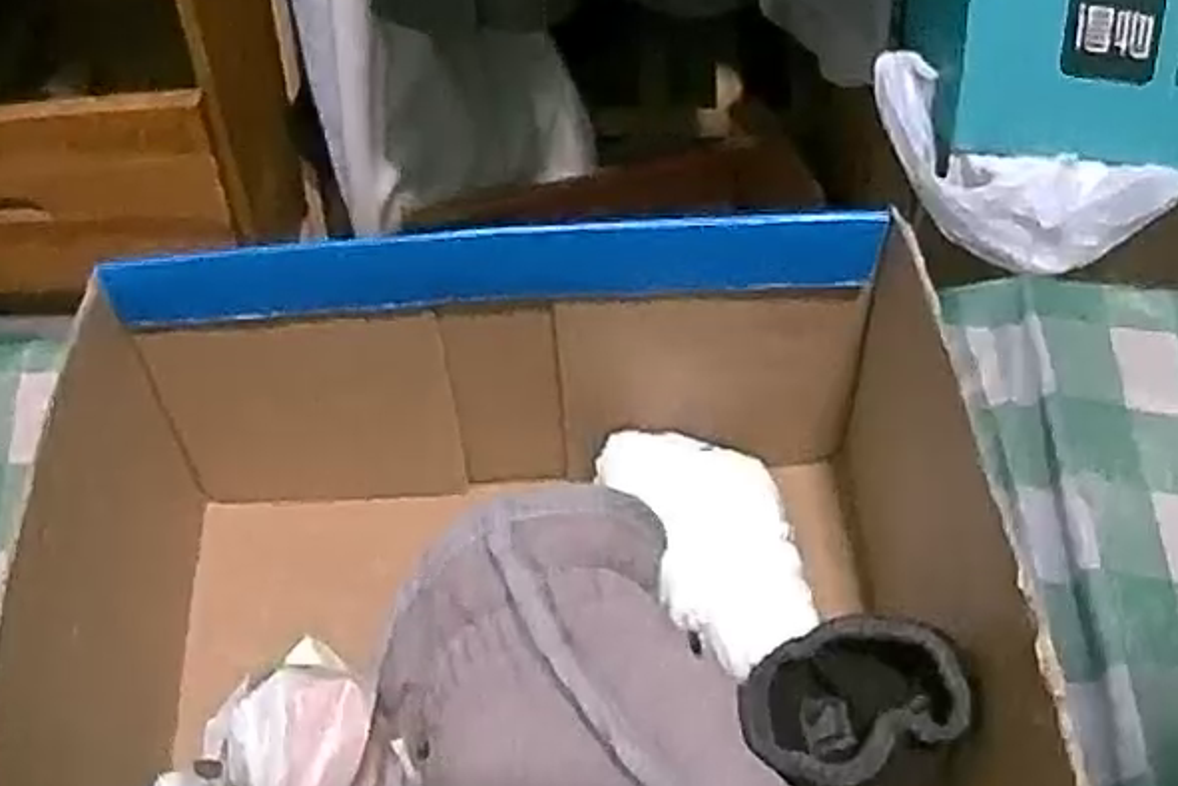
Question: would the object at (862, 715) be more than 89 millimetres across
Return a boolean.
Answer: false

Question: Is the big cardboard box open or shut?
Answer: It is open at the top, so its contents are visible.

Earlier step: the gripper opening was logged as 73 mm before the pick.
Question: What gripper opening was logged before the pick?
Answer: 73 mm

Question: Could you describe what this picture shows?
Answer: It looks down into a cardboard box with a few soft items inside, resting on a checked cloth in a room with wooden furniture behind.

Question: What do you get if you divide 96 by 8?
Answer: Dividing 96 by 8 gives 12.

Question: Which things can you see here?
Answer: I can see a cardboard container holding a grey cloth item, a white bundle, a dark rolled item and a plastic bag, with a checked cloth, wooden furniture and a teal box around it.

